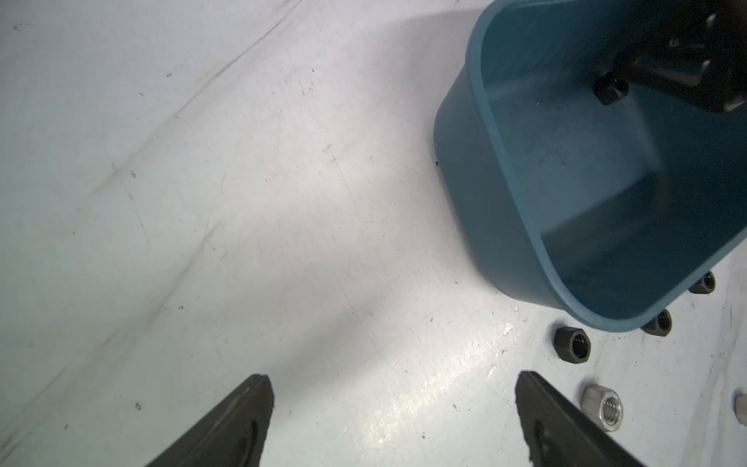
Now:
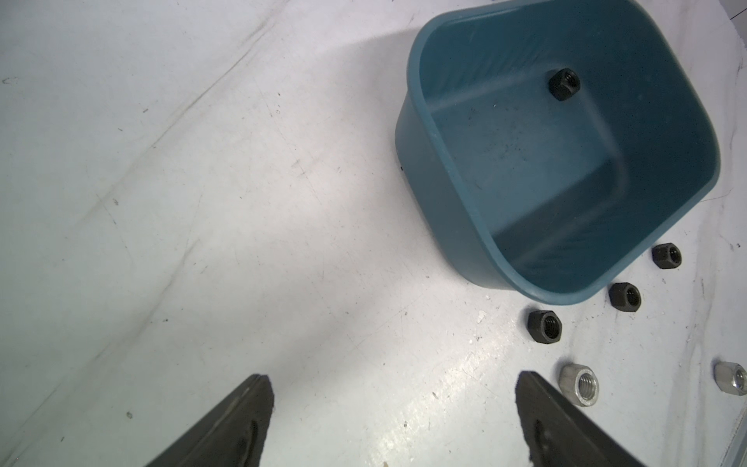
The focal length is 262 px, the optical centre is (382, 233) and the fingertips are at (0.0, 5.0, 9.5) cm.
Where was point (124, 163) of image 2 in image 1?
[144, 132]
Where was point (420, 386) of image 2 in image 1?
[441, 397]
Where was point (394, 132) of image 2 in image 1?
[433, 123]
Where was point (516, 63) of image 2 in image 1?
[565, 60]
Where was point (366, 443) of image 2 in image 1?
[383, 453]
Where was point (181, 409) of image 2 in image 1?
[193, 404]
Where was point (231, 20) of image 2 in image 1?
out of view
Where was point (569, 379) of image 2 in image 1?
[593, 401]
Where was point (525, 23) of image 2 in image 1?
[587, 16]
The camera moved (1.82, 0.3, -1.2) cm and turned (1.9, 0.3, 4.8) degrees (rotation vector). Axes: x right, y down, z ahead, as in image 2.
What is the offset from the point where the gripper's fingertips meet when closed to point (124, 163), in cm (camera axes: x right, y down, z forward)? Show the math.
In image 1: (144, 132)
Lens distortion: small
With the camera's turn undone = (144, 132) rotated by (-1.9, -0.3, -4.8) degrees = (137, 161)
Disparity in x = 137 - 124 = 13 px
Pixels from centre = 137 - 382 = -245 px
Depth = (focal length * move right - pixels from centre * move ahead) / disparity = (262 * 1.82 - (-245) * (-1.2)) / 13 = (476.84 - 294) / 13 = 182.84 / 13 = 14.1 cm
Right of the camera ~ -13.9 cm
Down from the camera ~ -3.5 cm
From the fingertips = (right, down, depth) - fingertips = (-13.9, -3.5, 14.1) - (0.0, 5.0, 9.5) = (-13.9, -8.5, 4.6) cm
Between the fingers? no
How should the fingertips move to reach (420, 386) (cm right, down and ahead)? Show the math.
In image 1: (441, 397)
Lens distortion: small
With the camera's turn undone = (441, 397) rotated by (-1.9, -0.3, -4.8) degrees = (455, 403)
Disparity in x = 455 - 420 = 35 px
Pixels from centre = 455 - 382 = 73 px
Depth = (focal length * move right - pixels from centre * move ahead) / disparity = (262 * 1.82 - 73 * (-1.2)) / 35 = (476.84 - (-87.6)) / 35 = 564.44 / 35 = 16.1 cm
Right of the camera ~ 2.3 cm
Down from the camera ~ 8.8 cm
From the fingertips = (right, down, depth) - fingertips = (2.3, 8.8, 16.1) - (0.0, 5.0, 9.5) = (2.3, 3.8, 6.6) cm
Between the fingers? no
